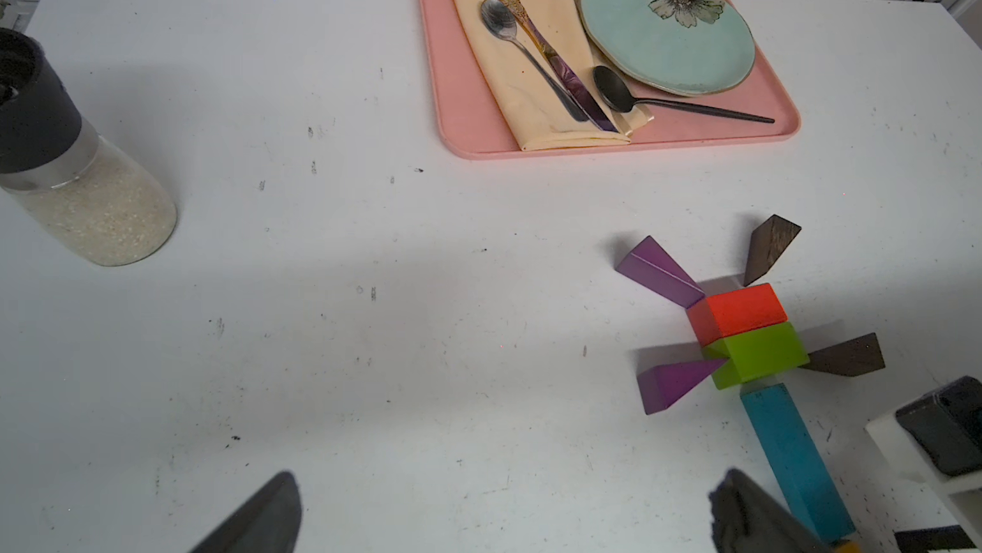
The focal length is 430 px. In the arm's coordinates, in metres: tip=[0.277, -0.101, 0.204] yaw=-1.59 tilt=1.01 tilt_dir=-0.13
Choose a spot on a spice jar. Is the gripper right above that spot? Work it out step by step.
Spice jar: pixel (29, 150)
Where the gripper would land: (452, 506)
Gap right in the image ≈ -0.223 m
Gap up in the image ≈ 0.141 m
Image right, in the arm's axes = (cos(yaw), sin(yaw)) = (cos(-1.59), sin(-1.59)) = (-0.019, -1.000)
Image up, in the arm's axes = (-sin(yaw), cos(yaw)) = (1.000, -0.019)
Move = gap right × image right + gap up × image up = -0.223 × (-0.019, -1.000) + 0.141 × (1.000, -0.019) = (0.145, 0.220) m
Target = tip + move = (0.277, -0.101) + (0.145, 0.220) = (0.422, 0.119) m
Distance to move = √(0.145² + 0.220²) = 0.263 m
Lined up (within 0.02 m)? 0.263 ≥ 0.02, so no
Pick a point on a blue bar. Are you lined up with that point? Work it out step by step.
Blue bar: pixel (795, 462)
Where the gripper would land: (452, 506)
Gap right in the image ≈ 0.230 m
Gap up in the image ≈ 0.024 m
Image right, in the arm's axes = (cos(yaw), sin(yaw)) = (cos(-1.59), sin(-1.59)) = (-0.019, -1.000)
Image up, in the arm's axes = (-sin(yaw), cos(yaw)) = (1.000, -0.019)
Move = gap right × image right + gap up × image up = 0.230 × (-0.019, -1.000) + 0.024 × (1.000, -0.019) = (0.020, -0.230) m
Target = tip + move = (0.277, -0.101) + (0.020, -0.230) = (0.297, -0.331) m
Distance to move = √(0.020² + (-0.230)²) = 0.231 m
Lined up (within 0.02 m)? 0.231 ≥ 0.02, so no
